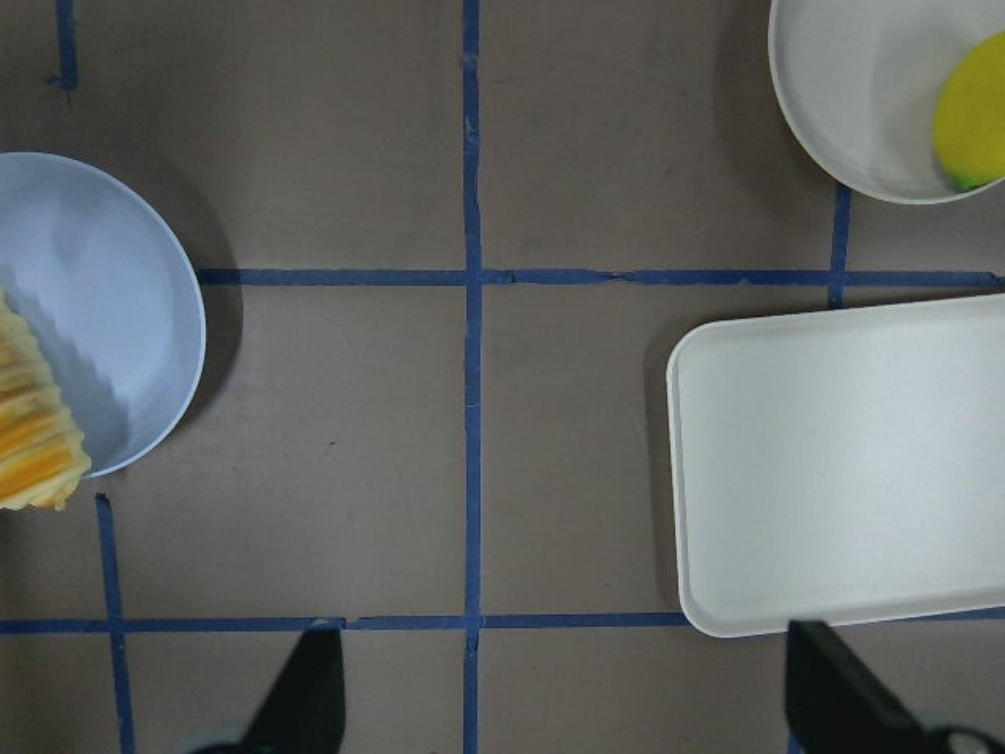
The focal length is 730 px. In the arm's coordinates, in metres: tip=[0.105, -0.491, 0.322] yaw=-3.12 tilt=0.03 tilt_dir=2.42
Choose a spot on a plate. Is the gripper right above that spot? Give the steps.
Plate: at (96, 270)
Spot straight below the gripper: (513, 407)
Error right in the image ≈ -0.262 m
Error up in the image ≈ 0.094 m
Image right, in the arm's axes = (cos(yaw), sin(yaw)) = (cos(-3.12), sin(-3.12)) = (-1.000, -0.022)
Image up, in the arm's axes = (-sin(yaw), cos(yaw)) = (0.022, -1.000)
Move = error right × image right + error up × image up = -0.262 × (-1.000, -0.022) + 0.094 × (0.022, -1.000) = (0.264, -0.088) m
New position = tip + move = (0.105, -0.491) + (0.264, -0.088) = (0.369, -0.579) m
Distance to move = √(0.264² + (-0.088)²) = 0.278 m
Lined up (within 0.02 m)? 0.278 ≥ 0.02, so no
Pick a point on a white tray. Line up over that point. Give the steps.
White tray: at (839, 435)
Spot straight below the gripper: (513, 407)
Error right in the image ≈ 0.223 m
Error up in the image ≈ -0.025 m
Image right, in the arm's axes = (cos(yaw), sin(yaw)) = (cos(-3.12), sin(-3.12)) = (-1.000, -0.022)
Image up, in the arm's axes = (-sin(yaw), cos(yaw)) = (0.022, -1.000)
Move = error right × image right + error up × image up = 0.223 × (-1.000, -0.022) + (-0.025) × (0.022, -1.000) = (-0.224, 0.020) m
New position = tip + move = (0.105, -0.491) + (-0.224, 0.020) = (-0.119, -0.471) m
Distance to move = √((-0.224)² + 0.020²) = 0.225 m
Lined up to begin with (within 0.02 m)? 0.225 ≥ 0.02, so no
